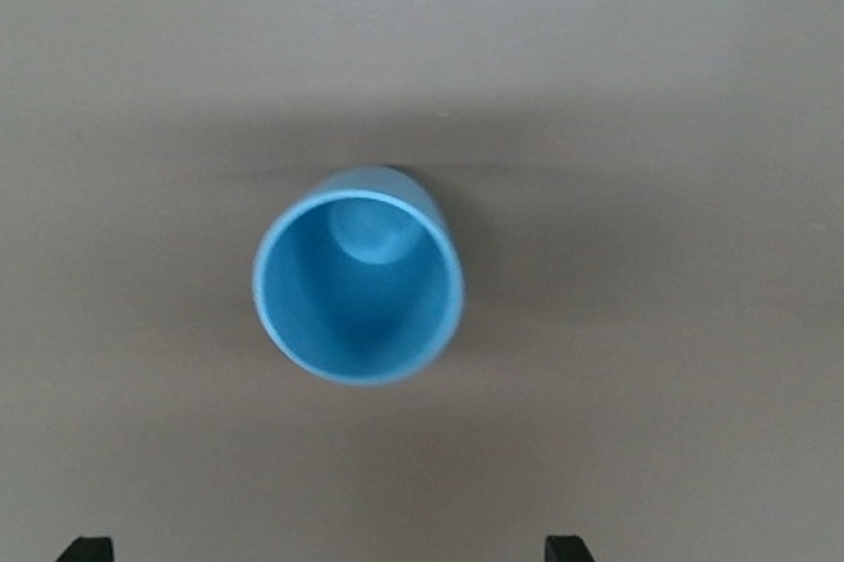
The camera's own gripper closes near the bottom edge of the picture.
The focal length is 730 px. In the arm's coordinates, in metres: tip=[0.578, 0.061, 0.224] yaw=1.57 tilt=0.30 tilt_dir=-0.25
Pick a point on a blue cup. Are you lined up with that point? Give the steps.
Blue cup: at (358, 282)
Going straight down, the gripper lands at: (390, 234)
Gap right in the picture ≈ -0.016 m
Gap up in the picture ≈ -0.022 m
Picture right, in the arm's axes = (cos(yaw), sin(yaw)) = (cos(1.57), sin(1.57)) = (0.001, 1.000)
Picture up, in the arm's axes = (-sin(yaw), cos(yaw)) = (-1.000, 0.001)
Move = gap right × picture right + gap up × picture up = -0.016 × (0.001, 1.000) + (-0.022) × (-1.000, 0.001) = (0.022, -0.016) m
Target = tip + move = (0.578, 0.061) + (0.022, -0.016) = (0.600, 0.045) m
Distance to move = √(0.022² + (-0.016)²) = 0.027 m
Lined up (within 0.02 m)? 0.027 ≥ 0.02, so no
